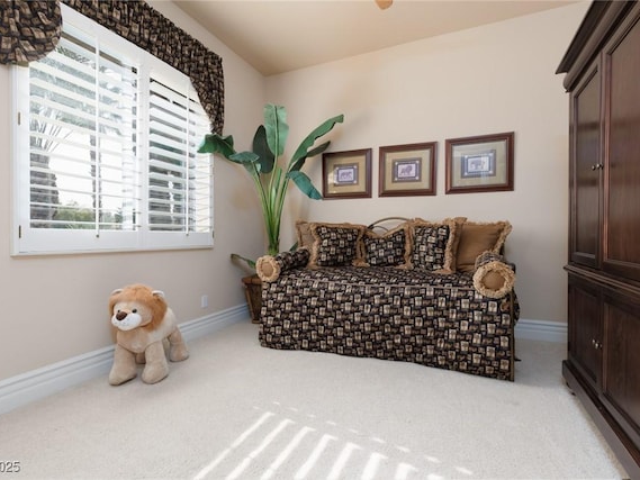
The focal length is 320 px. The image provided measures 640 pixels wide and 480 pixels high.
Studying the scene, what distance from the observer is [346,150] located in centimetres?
351

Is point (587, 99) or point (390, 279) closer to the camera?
point (587, 99)

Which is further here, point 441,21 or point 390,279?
point 441,21

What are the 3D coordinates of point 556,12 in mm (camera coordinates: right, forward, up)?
(1960, 2710, 1887)

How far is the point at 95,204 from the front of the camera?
2019 mm

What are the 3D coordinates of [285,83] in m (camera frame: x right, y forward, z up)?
(-0.41, 3.81, 1.85)

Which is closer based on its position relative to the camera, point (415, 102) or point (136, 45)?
point (136, 45)

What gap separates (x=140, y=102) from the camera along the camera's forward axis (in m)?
2.31

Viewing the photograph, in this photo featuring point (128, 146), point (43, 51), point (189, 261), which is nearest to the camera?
point (43, 51)

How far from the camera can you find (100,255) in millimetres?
2072

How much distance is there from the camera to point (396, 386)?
1889mm

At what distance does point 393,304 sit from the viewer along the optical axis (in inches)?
87.5

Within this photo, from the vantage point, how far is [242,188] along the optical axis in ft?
11.2

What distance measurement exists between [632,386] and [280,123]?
2971mm

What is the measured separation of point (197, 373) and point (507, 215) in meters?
2.80

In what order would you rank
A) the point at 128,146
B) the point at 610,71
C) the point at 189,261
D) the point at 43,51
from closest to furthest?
1. the point at 610,71
2. the point at 43,51
3. the point at 128,146
4. the point at 189,261

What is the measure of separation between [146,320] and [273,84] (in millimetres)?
3086

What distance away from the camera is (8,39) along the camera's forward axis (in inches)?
62.5

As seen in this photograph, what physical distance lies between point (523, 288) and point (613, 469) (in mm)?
1840

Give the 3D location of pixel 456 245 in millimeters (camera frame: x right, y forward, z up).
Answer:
(1112, 2659, -46)

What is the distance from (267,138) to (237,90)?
0.72 meters

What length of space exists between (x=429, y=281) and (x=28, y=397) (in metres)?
2.42

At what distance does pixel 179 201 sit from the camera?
264 cm
